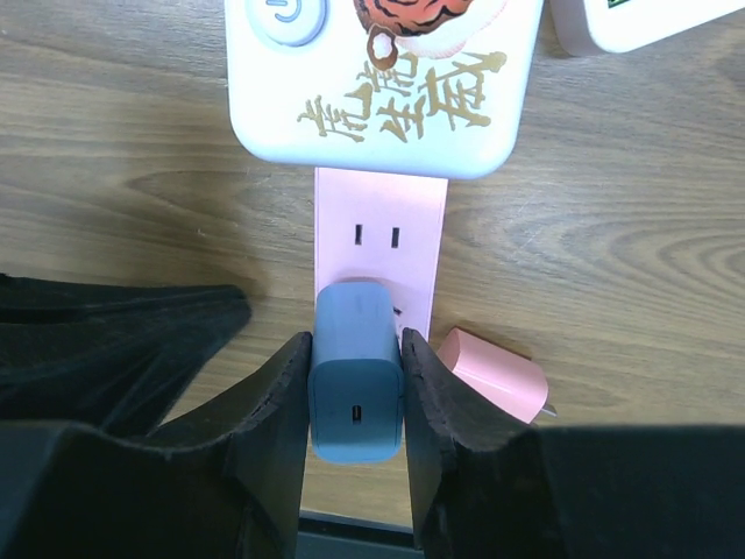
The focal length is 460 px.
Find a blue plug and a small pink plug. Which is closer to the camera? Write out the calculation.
Blue plug: at (355, 381), depth ≈ 12.6 cm
Small pink plug: at (508, 379), depth ≈ 18.6 cm
Comparison: 12.6 < 18.6
Closer: blue plug
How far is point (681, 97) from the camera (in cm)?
15.6
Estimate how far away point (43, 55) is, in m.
0.167
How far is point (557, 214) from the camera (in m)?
0.178
